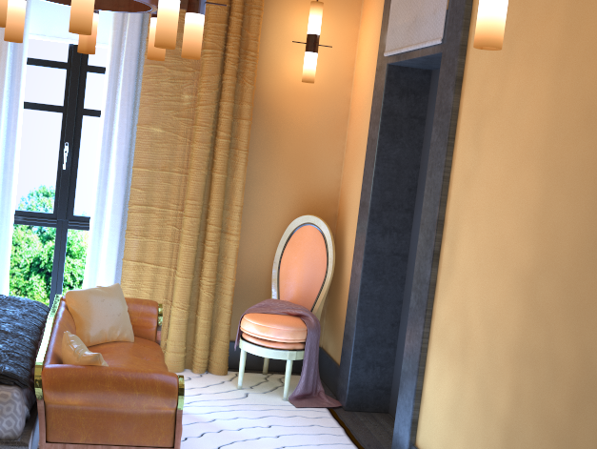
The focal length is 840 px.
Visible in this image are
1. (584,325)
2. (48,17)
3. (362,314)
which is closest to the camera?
(584,325)

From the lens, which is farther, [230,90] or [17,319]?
[230,90]

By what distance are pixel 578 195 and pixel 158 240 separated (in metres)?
3.21

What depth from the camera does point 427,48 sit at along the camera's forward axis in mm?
4490

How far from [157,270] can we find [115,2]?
2177 mm

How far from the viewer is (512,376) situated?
3391mm

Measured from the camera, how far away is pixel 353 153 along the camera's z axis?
227 inches

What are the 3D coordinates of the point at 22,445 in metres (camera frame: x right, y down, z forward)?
(-1.08, 0.86, 3.27)

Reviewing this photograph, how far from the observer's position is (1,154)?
210 inches

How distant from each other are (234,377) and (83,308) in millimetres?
1462

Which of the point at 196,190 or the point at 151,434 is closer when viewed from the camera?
the point at 151,434

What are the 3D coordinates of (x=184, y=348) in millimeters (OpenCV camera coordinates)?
(-770, 832, 5665)

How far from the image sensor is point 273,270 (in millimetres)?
5837

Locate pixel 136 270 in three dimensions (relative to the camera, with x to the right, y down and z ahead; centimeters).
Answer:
(-108, 31, 560)

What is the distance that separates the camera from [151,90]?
5.47 meters

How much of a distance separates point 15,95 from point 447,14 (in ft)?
9.18

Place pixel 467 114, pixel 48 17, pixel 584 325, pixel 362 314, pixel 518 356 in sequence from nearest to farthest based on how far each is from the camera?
pixel 584 325 → pixel 518 356 → pixel 467 114 → pixel 362 314 → pixel 48 17

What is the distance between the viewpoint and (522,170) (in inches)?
136

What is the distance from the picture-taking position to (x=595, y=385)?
2850 mm

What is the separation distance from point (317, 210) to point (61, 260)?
6.03 feet

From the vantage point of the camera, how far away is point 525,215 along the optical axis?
11.2ft

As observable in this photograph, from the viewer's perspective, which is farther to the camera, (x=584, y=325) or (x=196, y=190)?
(x=196, y=190)

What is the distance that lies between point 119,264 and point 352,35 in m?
2.25
